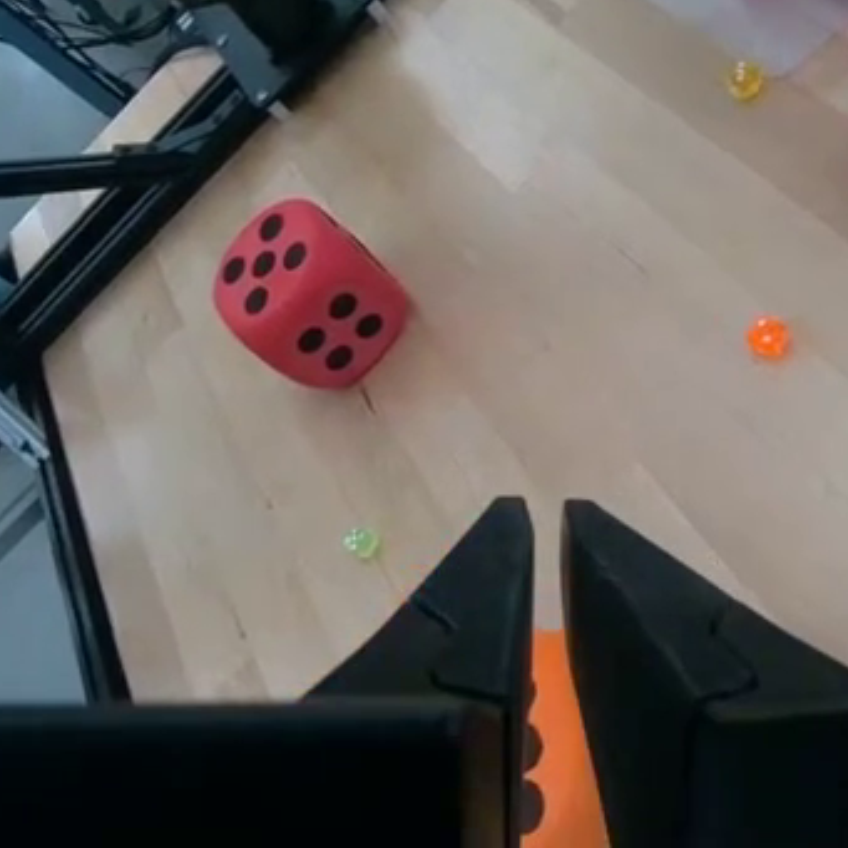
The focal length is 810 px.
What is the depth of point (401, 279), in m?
0.502
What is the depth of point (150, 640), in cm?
49.6
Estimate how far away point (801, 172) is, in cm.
39.4
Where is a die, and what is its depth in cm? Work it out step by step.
Position in the image: (312, 302)
Opposite edges: (242, 233), (374, 365)
Size in pixels = √((374 - 242)² + (365 - 233)²) = 187 px
Real size ≈ 10.6 cm
Depth = focal length × real size / size in pixels = 810 × 10.6 / 187 = 45.9 cm
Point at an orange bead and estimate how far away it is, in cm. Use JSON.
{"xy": [769, 334], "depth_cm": 36.4}
